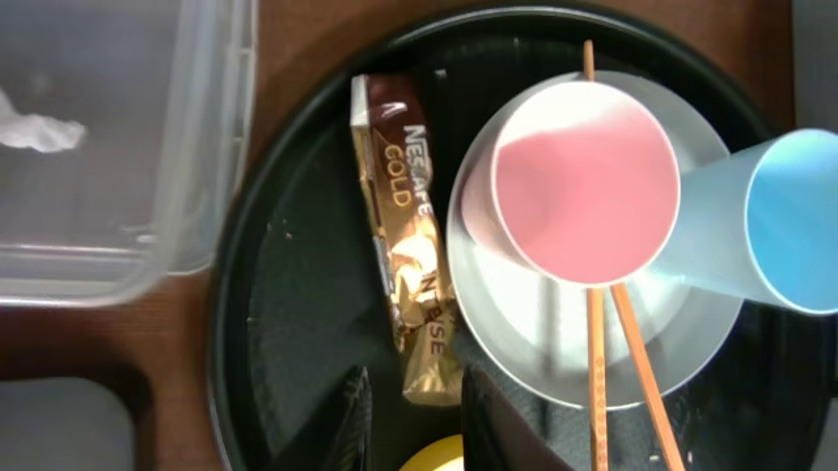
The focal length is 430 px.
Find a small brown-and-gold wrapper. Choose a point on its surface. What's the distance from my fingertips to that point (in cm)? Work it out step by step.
Where the fingertips would meet: pixel (416, 387), depth ~ 9.5 cm
Small brown-and-gold wrapper: pixel (388, 118), depth ~ 21.0 cm
Ahead = object depth - fingertip depth = 21.0 - 9.5 = 11.5 cm
Right of the fingertips ~ -1.5 cm
Down from the fingertips ~ -9.2 cm
Distance = sqrt(ahead**2 + right**2 + down**2) = sqrt(11.5**2 + (-1.5)**2 + (-9.2)**2) = 14.8 cm
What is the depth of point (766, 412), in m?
0.271
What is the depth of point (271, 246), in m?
0.220
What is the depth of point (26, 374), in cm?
20.0
